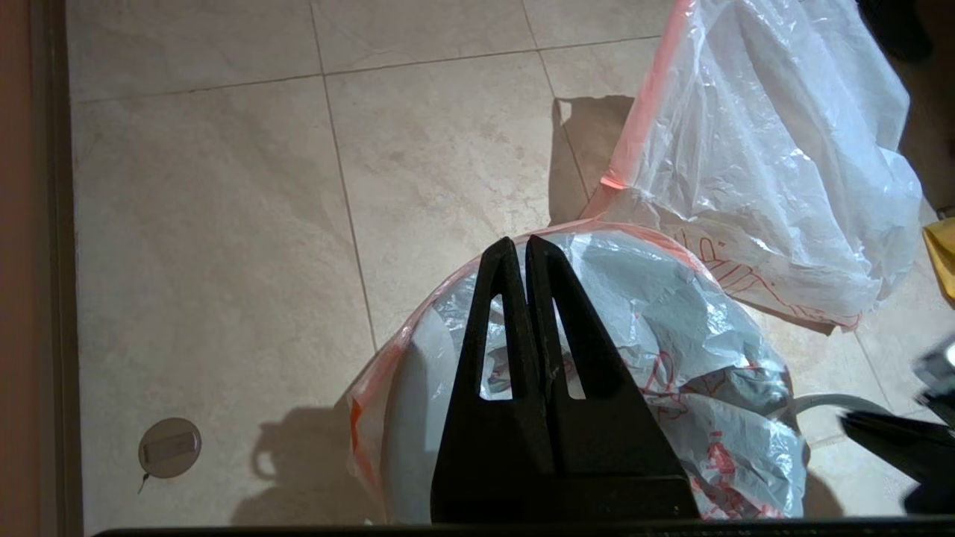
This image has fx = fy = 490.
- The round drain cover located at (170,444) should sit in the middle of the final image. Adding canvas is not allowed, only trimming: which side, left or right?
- right
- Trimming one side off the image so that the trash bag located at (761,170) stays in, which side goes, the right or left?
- left
